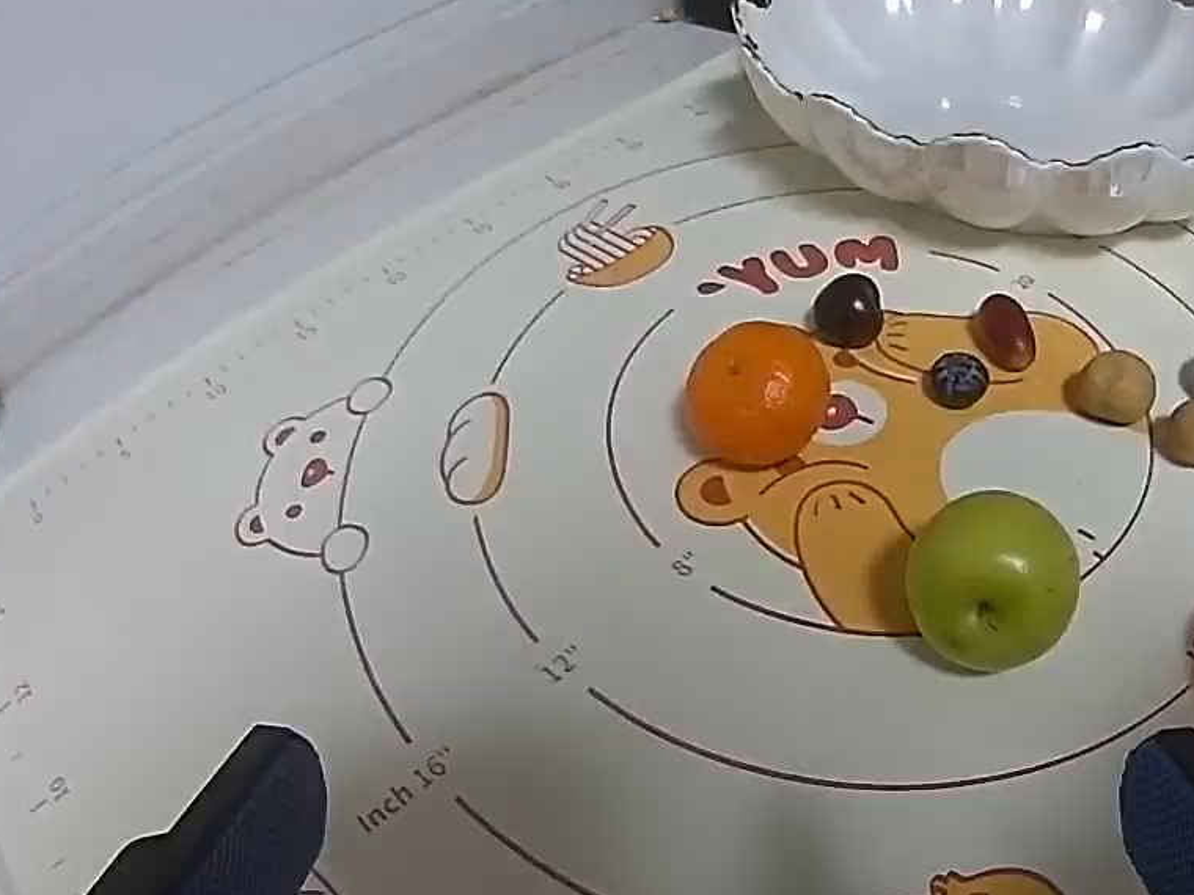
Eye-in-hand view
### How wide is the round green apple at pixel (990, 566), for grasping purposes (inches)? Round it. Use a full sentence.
To grasp the round green apple at pixel (990, 566), the gripper must open about 2 inches.

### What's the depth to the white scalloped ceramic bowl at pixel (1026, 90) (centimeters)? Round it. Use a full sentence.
The white scalloped ceramic bowl at pixel (1026, 90) is at a depth of 50 centimeters.

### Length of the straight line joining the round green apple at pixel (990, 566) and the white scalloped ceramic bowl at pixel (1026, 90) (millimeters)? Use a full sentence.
The distance of the round green apple at pixel (990, 566) from the white scalloped ceramic bowl at pixel (1026, 90) is about 367 millimeters.

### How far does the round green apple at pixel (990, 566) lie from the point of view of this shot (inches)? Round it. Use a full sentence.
The camera is separated from the round green apple at pixel (990, 566) by 10 inches.

